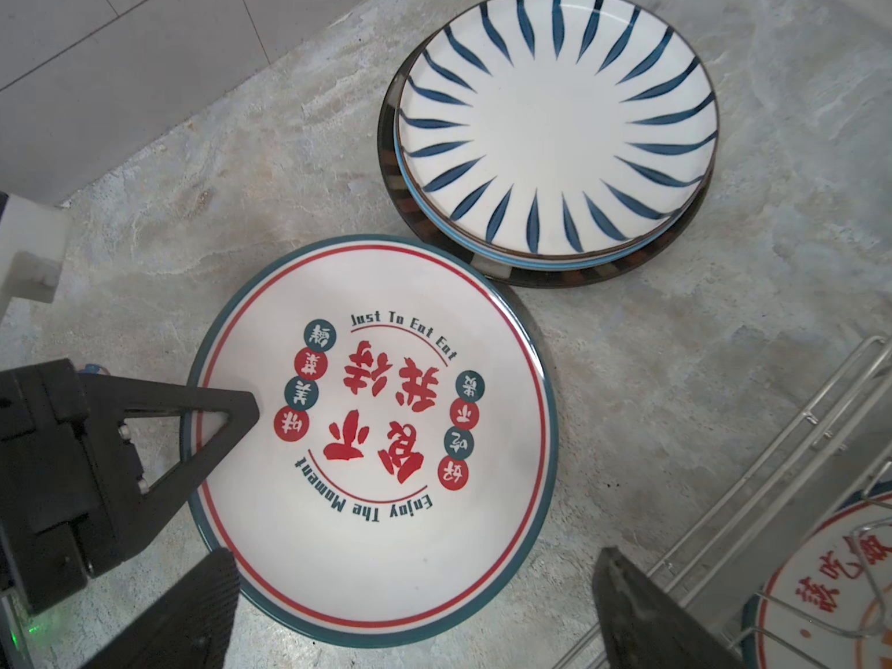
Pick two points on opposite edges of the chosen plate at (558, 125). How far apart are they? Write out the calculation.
True size ≈ 20.3 cm
Opposite edges: (398, 104), (713, 152)
Size in pixels = √((713 − 398)² + (152 − 104)²) = 319 px
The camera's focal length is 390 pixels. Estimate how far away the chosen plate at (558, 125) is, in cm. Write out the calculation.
Depth = focal length × true size / size in pixels = 390 × 20.3 / 319 = 24.8 cm
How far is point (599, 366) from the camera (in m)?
0.251
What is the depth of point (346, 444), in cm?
23.5
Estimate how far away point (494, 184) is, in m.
0.257
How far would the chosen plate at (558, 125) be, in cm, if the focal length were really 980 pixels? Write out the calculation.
Depth = focal length × true size / size in pixels = 980 × 20.3 / 319 = 62.4 cm
